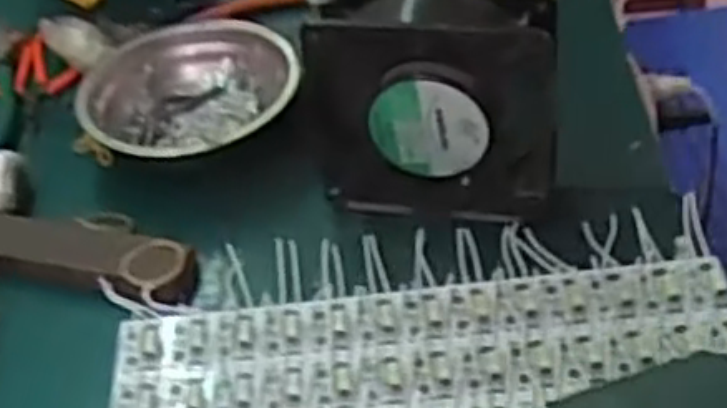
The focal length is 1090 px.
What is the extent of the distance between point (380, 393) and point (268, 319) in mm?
72

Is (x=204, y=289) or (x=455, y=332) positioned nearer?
(x=455, y=332)

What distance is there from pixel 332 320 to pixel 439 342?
0.052m

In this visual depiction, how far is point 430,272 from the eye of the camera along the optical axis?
54.2cm

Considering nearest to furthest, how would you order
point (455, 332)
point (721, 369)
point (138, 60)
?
point (721, 369)
point (455, 332)
point (138, 60)

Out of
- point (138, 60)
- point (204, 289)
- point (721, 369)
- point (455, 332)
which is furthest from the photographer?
point (138, 60)

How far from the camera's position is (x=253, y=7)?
75.1cm

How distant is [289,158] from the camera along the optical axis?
2.003ft

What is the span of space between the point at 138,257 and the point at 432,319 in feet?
0.506

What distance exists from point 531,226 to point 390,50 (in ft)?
0.391

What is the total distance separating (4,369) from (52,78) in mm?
255

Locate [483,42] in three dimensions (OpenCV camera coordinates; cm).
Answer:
(5.5, -7.4, 49.5)

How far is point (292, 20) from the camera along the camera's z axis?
2.449 ft

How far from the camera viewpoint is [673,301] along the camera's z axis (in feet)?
1.693

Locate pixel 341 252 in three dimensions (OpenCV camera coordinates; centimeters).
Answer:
(-1.2, 2.5, 56.5)

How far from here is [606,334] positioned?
0.507 metres

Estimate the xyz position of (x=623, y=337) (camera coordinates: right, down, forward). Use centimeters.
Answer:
(11.9, 6.1, 50.4)

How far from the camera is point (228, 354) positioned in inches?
20.40

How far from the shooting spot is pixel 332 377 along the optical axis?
19.69 inches

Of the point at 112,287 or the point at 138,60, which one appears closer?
the point at 112,287

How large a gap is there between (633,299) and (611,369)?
0.138ft

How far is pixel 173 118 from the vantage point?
0.658m

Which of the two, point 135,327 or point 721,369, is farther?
point 135,327
